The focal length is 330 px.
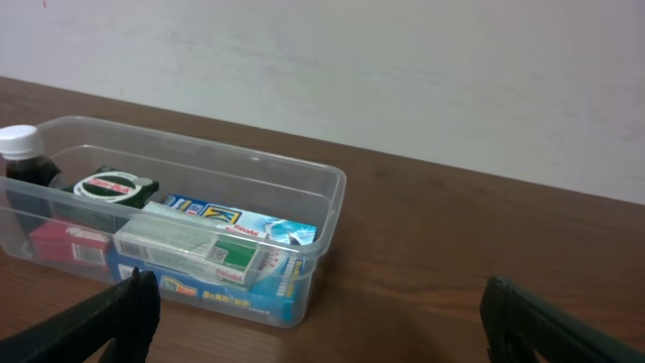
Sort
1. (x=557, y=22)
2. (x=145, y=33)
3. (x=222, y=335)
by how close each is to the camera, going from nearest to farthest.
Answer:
(x=222, y=335)
(x=557, y=22)
(x=145, y=33)

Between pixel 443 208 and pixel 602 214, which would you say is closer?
pixel 443 208

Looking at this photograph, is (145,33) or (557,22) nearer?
(557,22)

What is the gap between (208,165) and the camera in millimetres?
353

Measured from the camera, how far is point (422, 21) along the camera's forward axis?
495 mm

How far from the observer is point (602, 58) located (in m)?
0.474

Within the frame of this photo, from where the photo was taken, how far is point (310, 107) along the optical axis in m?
0.598

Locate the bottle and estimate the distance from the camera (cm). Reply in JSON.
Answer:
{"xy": [20, 151], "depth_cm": 27.7}

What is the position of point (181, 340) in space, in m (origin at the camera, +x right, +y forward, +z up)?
(-0.109, 0.258, -0.127)

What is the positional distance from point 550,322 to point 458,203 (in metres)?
0.452

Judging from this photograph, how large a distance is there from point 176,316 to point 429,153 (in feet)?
1.588

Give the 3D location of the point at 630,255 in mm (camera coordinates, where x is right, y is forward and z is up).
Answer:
(407, 424, -99)

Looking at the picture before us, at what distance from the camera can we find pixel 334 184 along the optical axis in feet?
1.064

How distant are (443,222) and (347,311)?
8.30 inches

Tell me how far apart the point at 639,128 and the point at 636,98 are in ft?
0.167

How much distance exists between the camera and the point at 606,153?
532 mm

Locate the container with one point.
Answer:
(328, 202)

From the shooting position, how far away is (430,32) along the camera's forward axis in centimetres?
50.1

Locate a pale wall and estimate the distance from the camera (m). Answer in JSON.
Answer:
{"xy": [404, 70], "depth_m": 0.534}

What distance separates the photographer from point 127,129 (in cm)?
35.4
